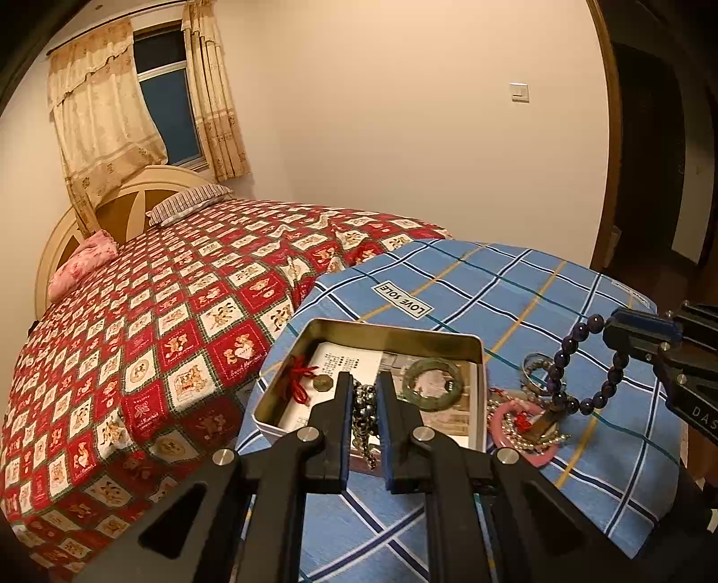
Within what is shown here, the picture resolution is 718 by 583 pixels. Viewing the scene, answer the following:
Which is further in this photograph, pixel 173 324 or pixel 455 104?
pixel 455 104

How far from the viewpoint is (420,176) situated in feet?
4.799

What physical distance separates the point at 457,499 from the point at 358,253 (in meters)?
0.539

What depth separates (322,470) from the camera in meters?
0.067

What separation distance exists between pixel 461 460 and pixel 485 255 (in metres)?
0.480

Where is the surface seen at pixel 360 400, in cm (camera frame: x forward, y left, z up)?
(11.0, 0.0, -3.8)

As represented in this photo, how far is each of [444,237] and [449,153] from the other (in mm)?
901

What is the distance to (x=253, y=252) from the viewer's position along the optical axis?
2.234 feet

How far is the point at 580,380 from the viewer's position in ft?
0.797

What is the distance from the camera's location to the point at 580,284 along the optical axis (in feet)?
1.203

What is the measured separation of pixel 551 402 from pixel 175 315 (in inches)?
24.74

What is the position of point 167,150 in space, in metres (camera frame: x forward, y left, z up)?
(1.483, 1.520, 1.244)

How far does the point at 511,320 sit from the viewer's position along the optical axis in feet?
1.135

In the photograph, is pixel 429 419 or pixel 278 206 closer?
pixel 429 419

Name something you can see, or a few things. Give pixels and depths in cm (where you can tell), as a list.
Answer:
- metal bead chain (365,414)
- blue plaid cloth (517,286): 39.7 cm
- bed (180,286): 59.7 cm
- green bangle (431,382)
- red-corded charm (322,383): 29.7 cm
- tin box (480,353): 26.9 cm

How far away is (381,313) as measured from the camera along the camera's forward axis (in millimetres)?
389

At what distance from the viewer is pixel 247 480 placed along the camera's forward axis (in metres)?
0.061

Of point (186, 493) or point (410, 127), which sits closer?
point (186, 493)
